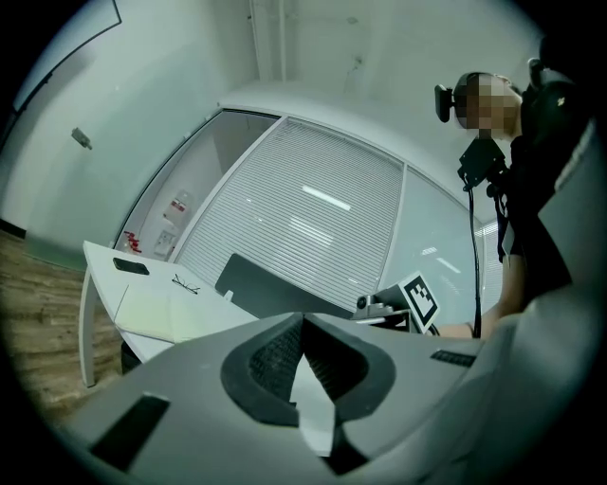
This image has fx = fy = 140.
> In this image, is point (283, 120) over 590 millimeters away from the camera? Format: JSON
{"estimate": true}
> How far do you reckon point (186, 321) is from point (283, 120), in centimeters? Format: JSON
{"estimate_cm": 163.5}
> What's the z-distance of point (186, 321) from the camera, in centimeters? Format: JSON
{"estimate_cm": 32.5}
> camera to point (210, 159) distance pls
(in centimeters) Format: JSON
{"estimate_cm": 178.7}
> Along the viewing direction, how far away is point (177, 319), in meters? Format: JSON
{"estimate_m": 0.305}
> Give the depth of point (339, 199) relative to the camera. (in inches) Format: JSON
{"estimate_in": 36.6}
